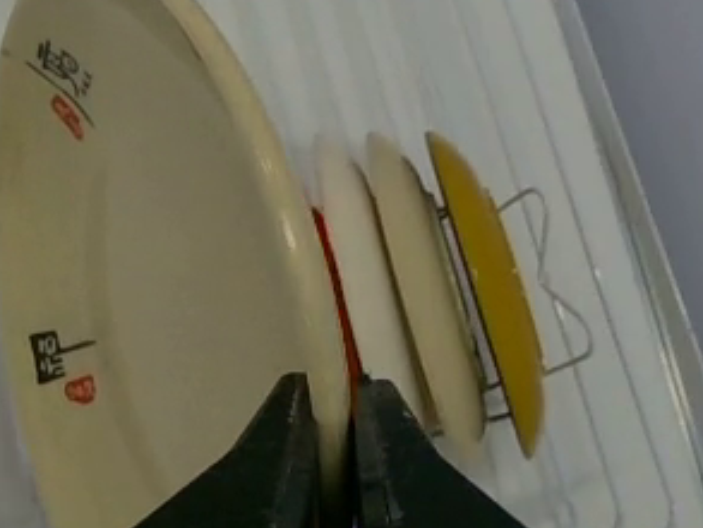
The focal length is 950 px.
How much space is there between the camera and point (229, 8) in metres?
0.494

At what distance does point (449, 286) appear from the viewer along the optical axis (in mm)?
349

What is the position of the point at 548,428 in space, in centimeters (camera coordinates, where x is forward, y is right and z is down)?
(50.6, 10.5, 8.8)

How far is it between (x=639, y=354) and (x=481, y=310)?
24.2 centimetres

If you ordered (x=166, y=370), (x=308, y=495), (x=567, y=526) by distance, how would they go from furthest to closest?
1. (x=567, y=526)
2. (x=166, y=370)
3. (x=308, y=495)

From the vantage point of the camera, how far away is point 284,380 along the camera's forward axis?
138mm

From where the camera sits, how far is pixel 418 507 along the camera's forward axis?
0.091m

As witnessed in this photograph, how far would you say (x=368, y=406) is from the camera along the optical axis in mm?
125

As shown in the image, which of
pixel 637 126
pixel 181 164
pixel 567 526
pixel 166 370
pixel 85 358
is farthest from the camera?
pixel 637 126

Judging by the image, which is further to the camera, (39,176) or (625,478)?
(625,478)

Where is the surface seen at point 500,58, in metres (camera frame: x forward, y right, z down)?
(0.580, 0.091, -0.125)

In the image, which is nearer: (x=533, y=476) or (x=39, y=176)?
(x=39, y=176)

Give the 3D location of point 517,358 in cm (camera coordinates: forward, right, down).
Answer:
(35.6, 6.2, 3.6)

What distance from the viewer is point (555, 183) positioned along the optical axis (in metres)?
0.567

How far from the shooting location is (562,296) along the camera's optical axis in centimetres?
54.0

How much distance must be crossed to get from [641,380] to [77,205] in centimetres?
41.1

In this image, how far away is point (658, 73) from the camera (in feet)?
2.061

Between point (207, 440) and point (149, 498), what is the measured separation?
3.1 cm

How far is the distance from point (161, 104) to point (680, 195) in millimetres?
501

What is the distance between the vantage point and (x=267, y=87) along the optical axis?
48.9 centimetres

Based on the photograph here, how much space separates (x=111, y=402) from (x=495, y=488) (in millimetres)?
293

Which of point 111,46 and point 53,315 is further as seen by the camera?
point 53,315

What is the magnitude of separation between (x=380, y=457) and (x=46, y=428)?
15.1 cm
